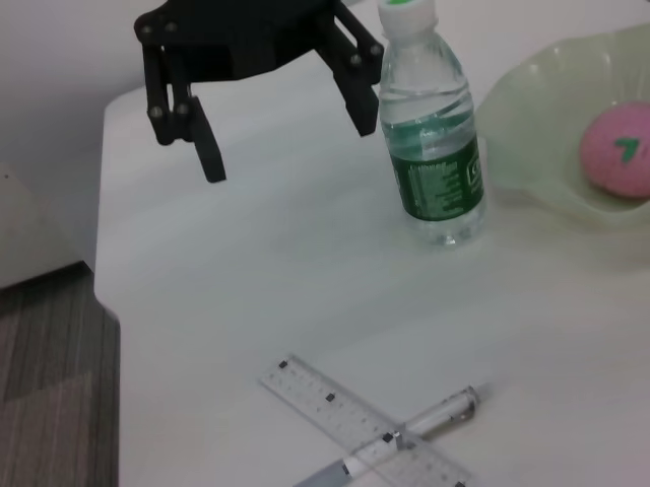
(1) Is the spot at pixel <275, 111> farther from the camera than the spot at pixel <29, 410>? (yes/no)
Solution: No
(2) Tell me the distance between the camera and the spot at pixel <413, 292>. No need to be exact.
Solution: 428 mm
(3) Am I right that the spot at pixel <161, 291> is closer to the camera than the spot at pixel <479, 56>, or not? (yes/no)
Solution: Yes
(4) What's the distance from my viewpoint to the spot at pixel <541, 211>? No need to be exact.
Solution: 453 mm
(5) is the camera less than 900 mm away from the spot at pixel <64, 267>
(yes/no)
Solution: No
